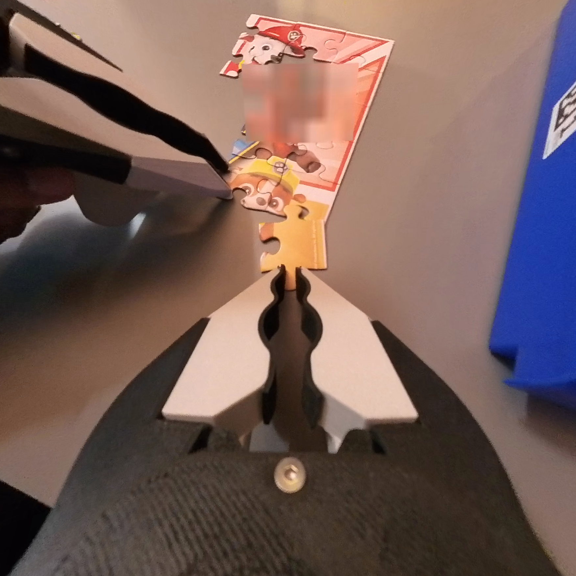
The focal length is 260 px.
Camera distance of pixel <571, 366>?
8.2 centimeters

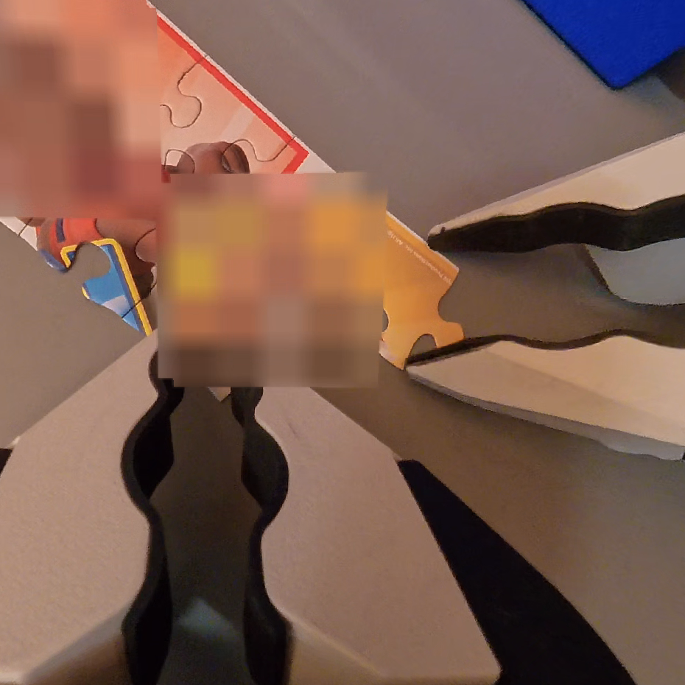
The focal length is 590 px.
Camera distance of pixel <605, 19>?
22.8 centimeters

